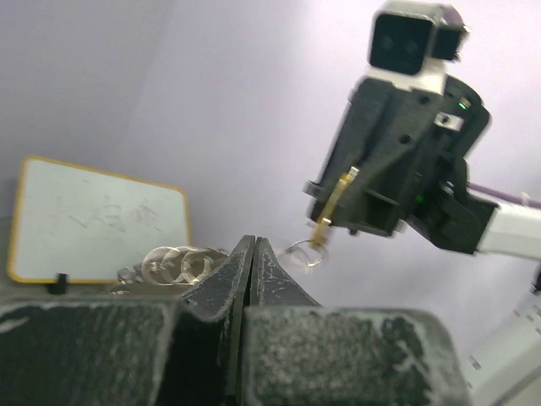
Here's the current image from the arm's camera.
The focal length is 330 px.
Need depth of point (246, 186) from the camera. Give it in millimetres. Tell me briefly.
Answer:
In camera coordinates, point (246, 186) has a depth of 753 mm.
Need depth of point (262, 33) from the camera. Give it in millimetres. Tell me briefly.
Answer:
In camera coordinates, point (262, 33) has a depth of 691 mm.
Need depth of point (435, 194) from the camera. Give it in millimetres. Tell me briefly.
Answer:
In camera coordinates, point (435, 194) has a depth of 312 mm.
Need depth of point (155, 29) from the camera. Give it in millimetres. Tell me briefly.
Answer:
In camera coordinates, point (155, 29) has a depth of 696 mm.
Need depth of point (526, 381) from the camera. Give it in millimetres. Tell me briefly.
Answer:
In camera coordinates, point (526, 381) has a depth of 411 mm.
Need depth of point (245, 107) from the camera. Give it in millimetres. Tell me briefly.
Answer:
In camera coordinates, point (245, 107) has a depth of 724 mm.
